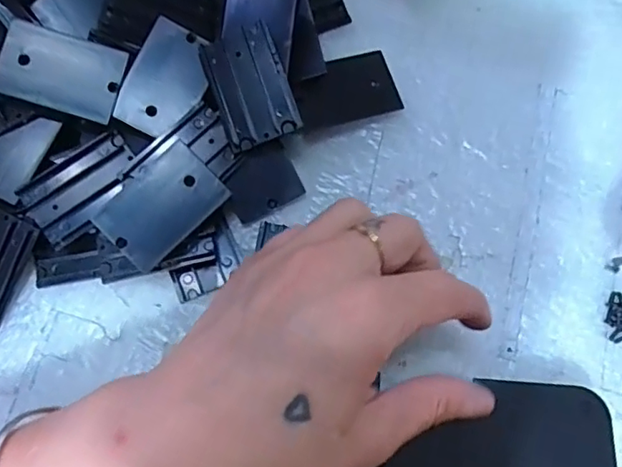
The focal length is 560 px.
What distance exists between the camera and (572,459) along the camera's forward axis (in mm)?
238

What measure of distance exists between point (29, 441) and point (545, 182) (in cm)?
25.7

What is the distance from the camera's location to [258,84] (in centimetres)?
26.8

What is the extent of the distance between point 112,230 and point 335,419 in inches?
5.65

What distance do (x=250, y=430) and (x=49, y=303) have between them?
0.160 metres

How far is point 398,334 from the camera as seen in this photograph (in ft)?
0.570

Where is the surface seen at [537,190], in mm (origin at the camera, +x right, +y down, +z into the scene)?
(118, -22, 292)

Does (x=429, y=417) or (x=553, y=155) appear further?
(x=553, y=155)

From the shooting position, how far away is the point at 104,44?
273mm

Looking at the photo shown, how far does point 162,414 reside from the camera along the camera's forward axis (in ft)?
0.550

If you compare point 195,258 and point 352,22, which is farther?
point 352,22

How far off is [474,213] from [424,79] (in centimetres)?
7.9

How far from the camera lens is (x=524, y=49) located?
0.312 m

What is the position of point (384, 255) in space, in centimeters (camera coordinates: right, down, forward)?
(2.6, 0.8, 20.2)

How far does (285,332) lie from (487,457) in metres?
0.120

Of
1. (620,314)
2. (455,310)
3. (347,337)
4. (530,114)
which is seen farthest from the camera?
(530,114)

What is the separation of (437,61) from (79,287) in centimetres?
22.3

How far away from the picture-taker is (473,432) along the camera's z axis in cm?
23.5

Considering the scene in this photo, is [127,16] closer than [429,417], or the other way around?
[429,417]

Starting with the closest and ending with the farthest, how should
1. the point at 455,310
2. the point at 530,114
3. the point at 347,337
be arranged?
1. the point at 347,337
2. the point at 455,310
3. the point at 530,114

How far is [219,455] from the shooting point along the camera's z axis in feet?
0.535

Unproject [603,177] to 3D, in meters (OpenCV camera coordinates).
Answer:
(0.152, -0.029, 0.293)

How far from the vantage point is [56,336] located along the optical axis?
10.77 inches
